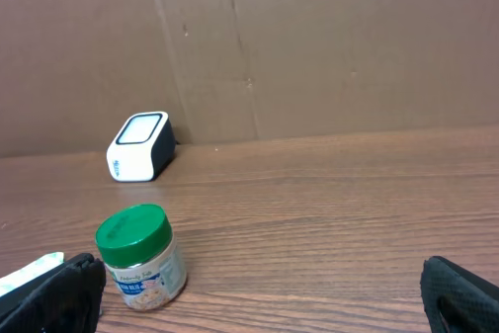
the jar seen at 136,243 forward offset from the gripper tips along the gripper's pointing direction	148 mm
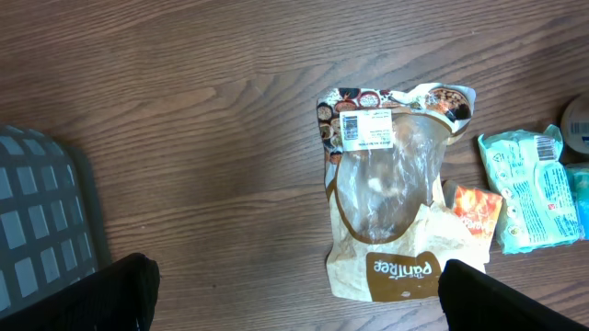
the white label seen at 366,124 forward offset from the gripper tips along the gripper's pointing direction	204 mm
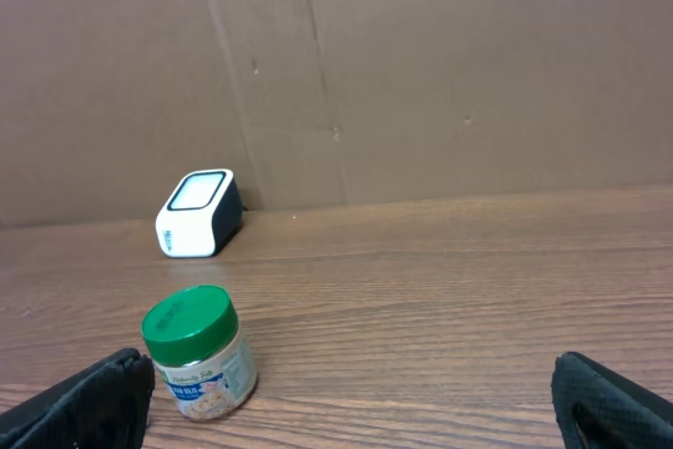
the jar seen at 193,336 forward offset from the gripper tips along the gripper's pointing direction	149 mm
